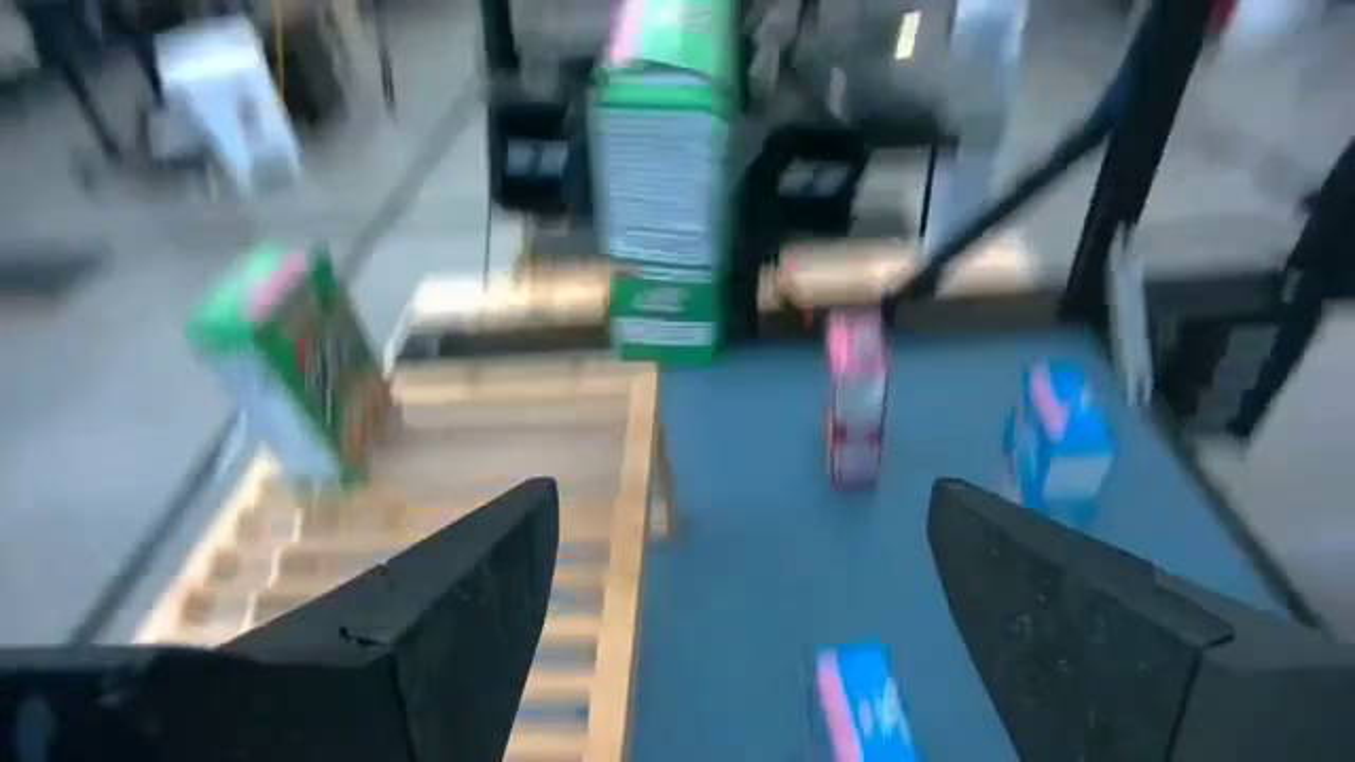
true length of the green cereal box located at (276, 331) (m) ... 0.123
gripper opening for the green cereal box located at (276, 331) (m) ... 0.073
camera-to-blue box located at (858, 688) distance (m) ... 0.325
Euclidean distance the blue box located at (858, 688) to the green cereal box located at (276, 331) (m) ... 0.334
